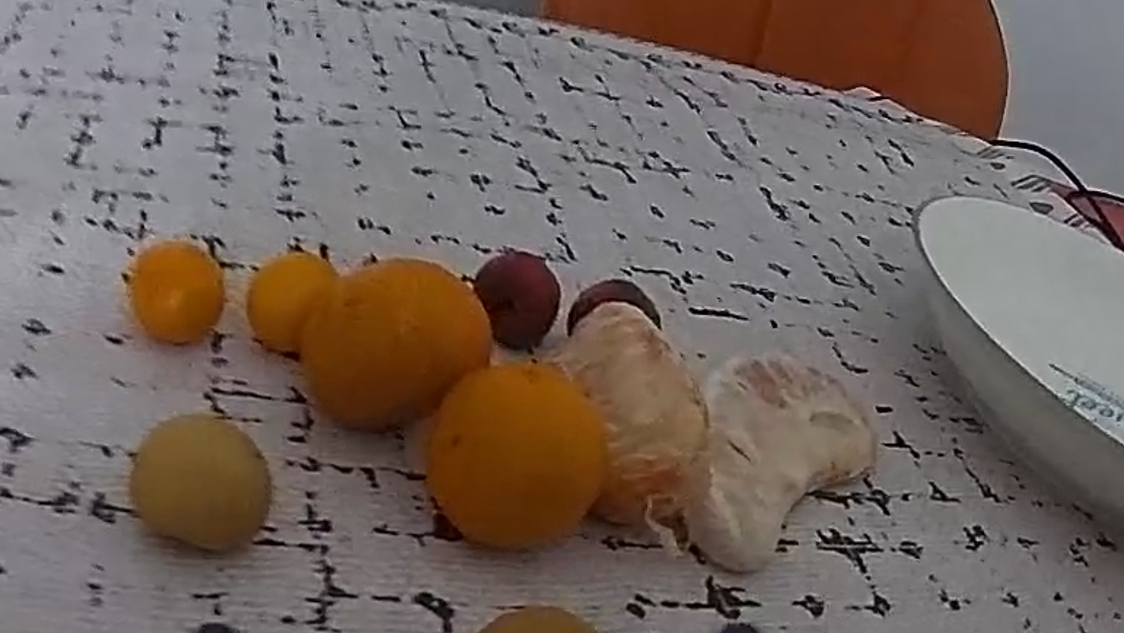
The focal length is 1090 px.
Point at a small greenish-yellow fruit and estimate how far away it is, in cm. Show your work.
Position in the image: (198, 476)
Opposite edges: (135, 457), (268, 501)
Size in the image = √((268 − 135)² + (501 − 457)²) = 140 px
True size ≈ 2.7 cm
Distance from the camera = focal length × true size ÷ size in the image = 1090 × 2.7 ÷ 140 = 21.0 cm
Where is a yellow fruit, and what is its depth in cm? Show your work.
Position in the image: (287, 286)
Opposite edges: (260, 344), (310, 251)
Size in the image = √((310 − 260)² + (344 − 251)²) = 106 px
True size ≈ 2.6 cm
Distance from the camera = focal length × true size ÷ size in the image = 1090 × 2.6 ÷ 106 = 26.7 cm
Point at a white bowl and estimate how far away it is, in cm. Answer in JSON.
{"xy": [1097, 365], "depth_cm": 38.8}
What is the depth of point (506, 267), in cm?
29.1
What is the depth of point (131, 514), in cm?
20.9
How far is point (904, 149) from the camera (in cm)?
55.0
